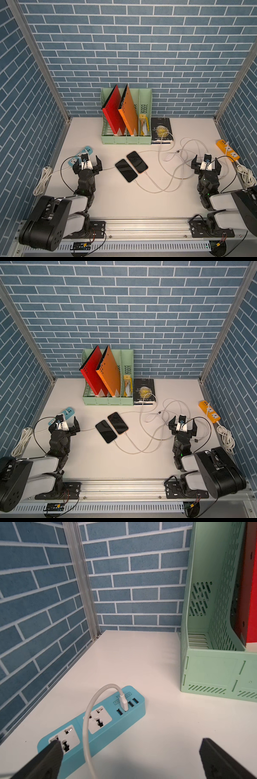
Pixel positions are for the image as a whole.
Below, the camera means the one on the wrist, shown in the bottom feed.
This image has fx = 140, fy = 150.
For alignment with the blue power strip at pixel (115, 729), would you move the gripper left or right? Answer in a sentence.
Horizontally, the blue power strip at pixel (115, 729) is offset from the gripper to the left.

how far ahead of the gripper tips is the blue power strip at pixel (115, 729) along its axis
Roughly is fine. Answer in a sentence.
Only counting the approach direction, the blue power strip at pixel (115, 729) is forward of the fingertip plane by 8 cm.

